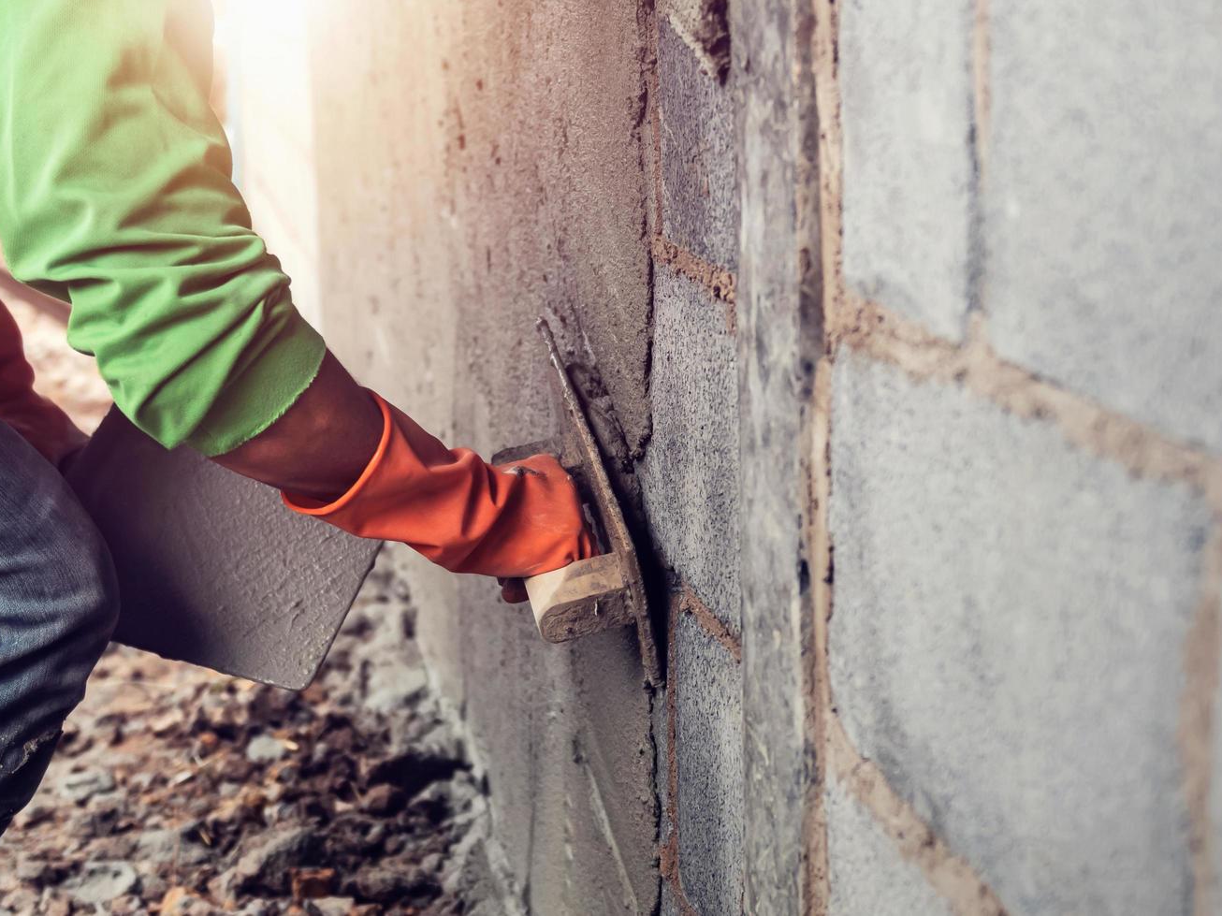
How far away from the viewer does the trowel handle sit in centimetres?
about 93.8 cm
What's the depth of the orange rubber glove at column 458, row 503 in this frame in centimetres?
about 97.8 cm
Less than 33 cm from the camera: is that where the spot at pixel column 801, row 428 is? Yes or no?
no
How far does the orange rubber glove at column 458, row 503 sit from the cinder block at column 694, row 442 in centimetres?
about 19.1 cm
